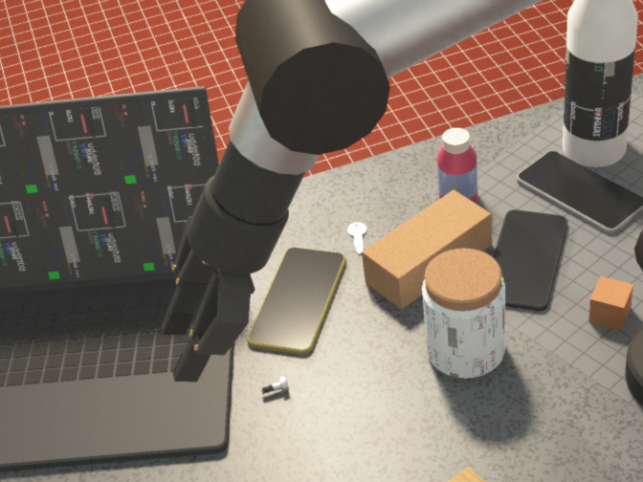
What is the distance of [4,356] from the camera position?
1213 millimetres

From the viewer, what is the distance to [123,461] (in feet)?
3.633

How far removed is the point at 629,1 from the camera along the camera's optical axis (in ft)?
3.991

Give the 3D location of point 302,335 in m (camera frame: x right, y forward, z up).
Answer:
(-0.020, 1.191, -0.099)

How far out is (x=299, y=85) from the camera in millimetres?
698

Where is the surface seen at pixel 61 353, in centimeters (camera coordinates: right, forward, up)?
(-27.4, 120.7, -11.9)

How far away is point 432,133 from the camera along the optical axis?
7.995 ft

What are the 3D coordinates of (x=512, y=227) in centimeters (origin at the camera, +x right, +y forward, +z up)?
(21.5, 127.3, 1.6)

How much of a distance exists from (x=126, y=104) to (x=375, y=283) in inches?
12.73

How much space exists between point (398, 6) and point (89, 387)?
618 mm

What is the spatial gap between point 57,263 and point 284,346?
27.8 centimetres

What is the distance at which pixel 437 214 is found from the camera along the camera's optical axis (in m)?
1.243

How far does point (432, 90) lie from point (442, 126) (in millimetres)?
136

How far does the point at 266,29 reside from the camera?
71.5 centimetres

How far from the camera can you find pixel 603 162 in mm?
1337

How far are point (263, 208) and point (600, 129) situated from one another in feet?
2.104

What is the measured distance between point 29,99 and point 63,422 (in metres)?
1.698

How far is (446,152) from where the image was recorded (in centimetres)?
127.2
